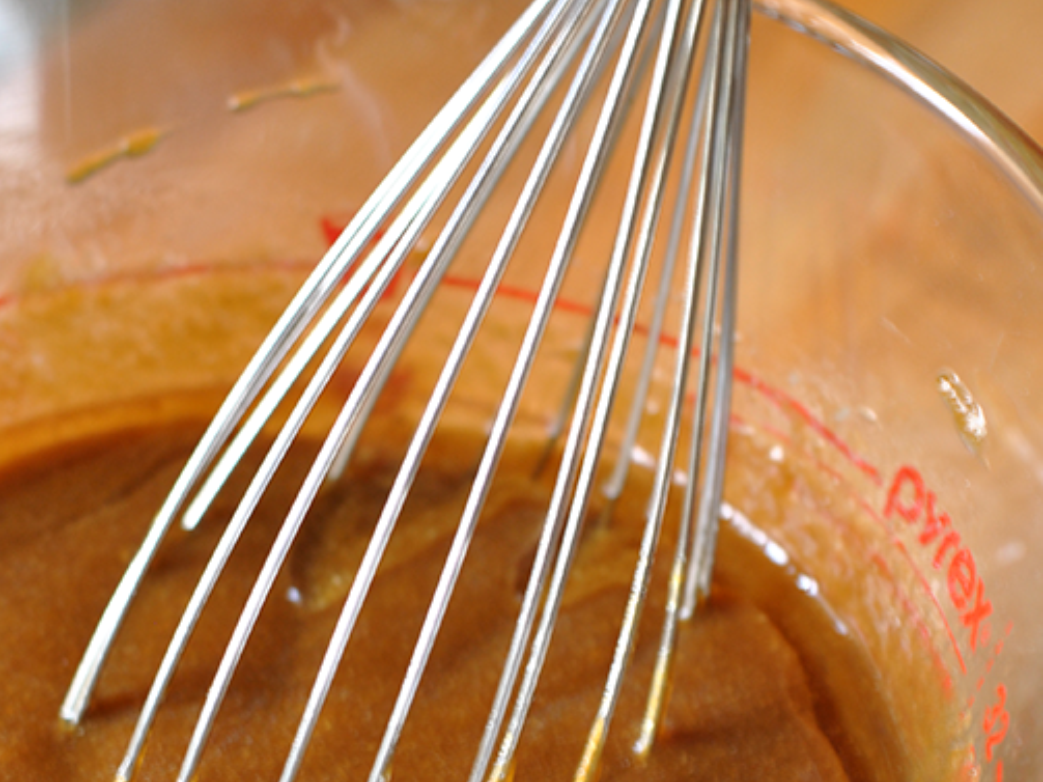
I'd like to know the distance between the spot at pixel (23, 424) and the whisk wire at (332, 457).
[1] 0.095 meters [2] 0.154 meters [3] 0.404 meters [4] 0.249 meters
[1]
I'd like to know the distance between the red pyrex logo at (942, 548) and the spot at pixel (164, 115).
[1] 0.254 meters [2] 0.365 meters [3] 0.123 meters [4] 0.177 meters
[3]
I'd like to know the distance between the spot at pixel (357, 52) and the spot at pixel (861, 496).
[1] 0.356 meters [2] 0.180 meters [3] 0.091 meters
[3]
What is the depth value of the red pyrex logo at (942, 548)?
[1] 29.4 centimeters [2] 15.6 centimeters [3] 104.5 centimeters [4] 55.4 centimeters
[1]
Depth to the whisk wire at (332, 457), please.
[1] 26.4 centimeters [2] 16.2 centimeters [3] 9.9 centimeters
[1]
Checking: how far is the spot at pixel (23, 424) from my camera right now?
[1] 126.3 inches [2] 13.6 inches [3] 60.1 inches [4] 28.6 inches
[2]
